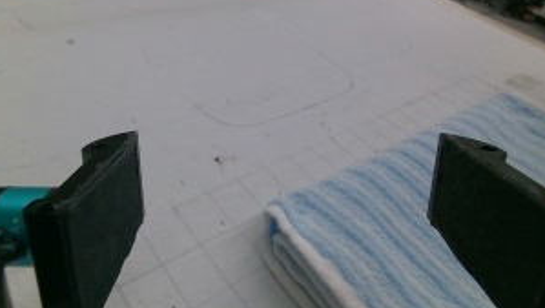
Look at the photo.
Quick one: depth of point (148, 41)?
30.4 cm
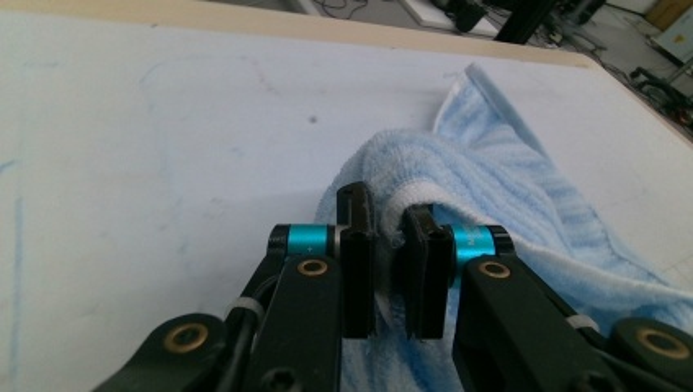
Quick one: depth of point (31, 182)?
14.5 cm
